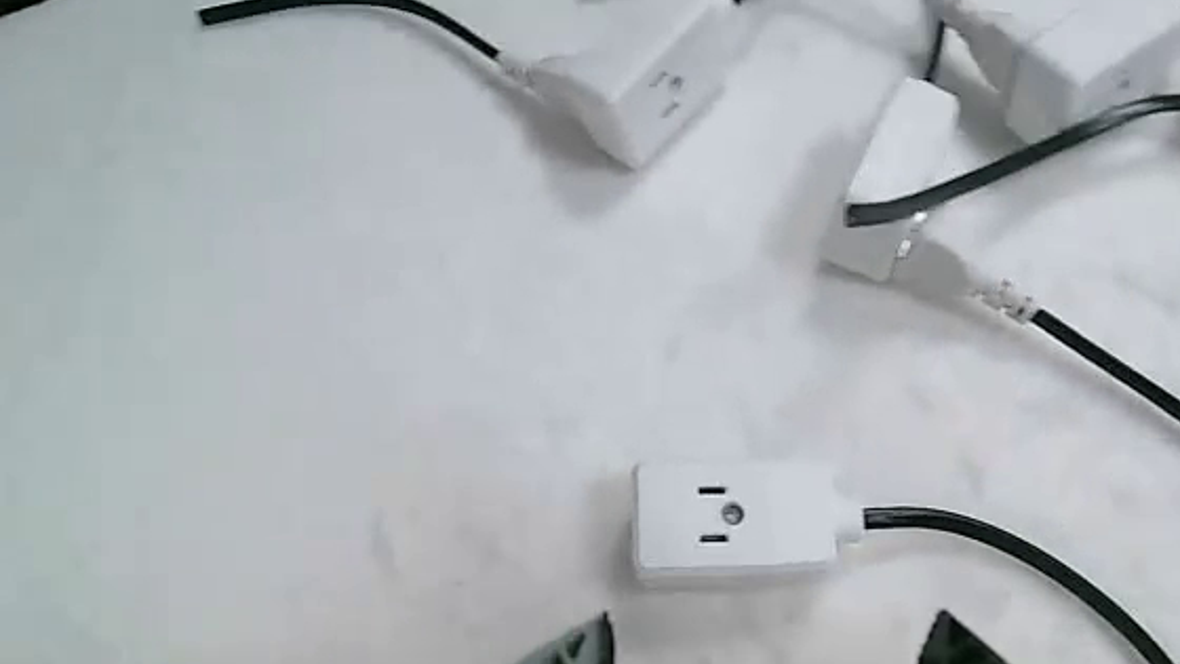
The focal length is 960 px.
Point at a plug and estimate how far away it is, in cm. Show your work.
Pixel: (738, 519)
Edges: (632, 525), (860, 520)
Apparent span = √((860 − 632)² + (525 − 520)²) = 228 px
Actual span ≈ 5.2 cm
Distance from the camera = focal length × actual span ÷ apparent span = 960 × 5.2 ÷ 228 = 21.9 cm
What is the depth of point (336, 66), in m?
0.285
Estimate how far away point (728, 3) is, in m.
0.257
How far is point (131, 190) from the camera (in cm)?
28.1
